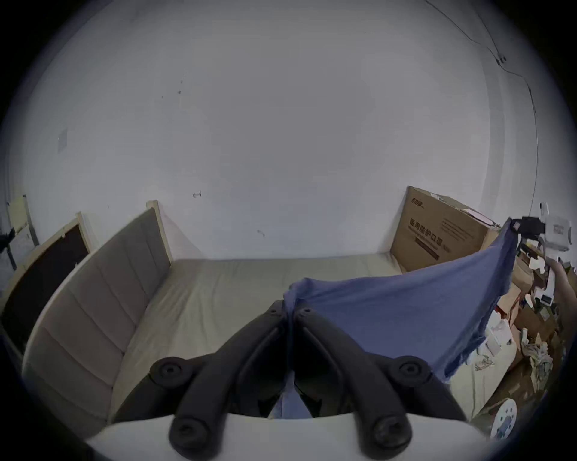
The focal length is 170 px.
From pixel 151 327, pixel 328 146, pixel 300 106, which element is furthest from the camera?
pixel 328 146

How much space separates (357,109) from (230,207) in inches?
33.25

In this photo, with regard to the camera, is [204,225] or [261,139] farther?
[204,225]

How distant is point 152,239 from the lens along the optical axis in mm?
712

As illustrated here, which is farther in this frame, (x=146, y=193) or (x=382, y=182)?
(x=382, y=182)

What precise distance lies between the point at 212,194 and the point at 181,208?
0.691 ft

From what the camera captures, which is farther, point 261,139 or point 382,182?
point 382,182

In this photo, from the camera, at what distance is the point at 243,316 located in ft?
2.06

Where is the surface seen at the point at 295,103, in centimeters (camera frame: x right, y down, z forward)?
(3.0, -60.1, 65.7)

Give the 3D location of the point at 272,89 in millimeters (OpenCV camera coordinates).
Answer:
(-76, -657, 609)

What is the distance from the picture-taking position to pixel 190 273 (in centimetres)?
82.5

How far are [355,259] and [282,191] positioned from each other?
62.4 cm

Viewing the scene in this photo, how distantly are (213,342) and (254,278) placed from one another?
388 mm

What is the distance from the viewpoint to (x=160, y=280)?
0.74 meters

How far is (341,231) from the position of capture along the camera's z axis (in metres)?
1.01

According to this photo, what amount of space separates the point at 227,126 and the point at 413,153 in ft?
3.58

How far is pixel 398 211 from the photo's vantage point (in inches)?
39.60

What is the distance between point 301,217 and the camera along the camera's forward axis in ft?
3.05

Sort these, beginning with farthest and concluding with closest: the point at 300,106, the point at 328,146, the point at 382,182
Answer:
the point at 382,182 → the point at 328,146 → the point at 300,106

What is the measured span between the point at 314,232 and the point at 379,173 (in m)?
0.52

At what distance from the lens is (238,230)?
913 millimetres

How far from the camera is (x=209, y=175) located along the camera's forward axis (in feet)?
2.49

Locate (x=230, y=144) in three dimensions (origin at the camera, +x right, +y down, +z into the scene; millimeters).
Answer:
(-271, -409, 707)
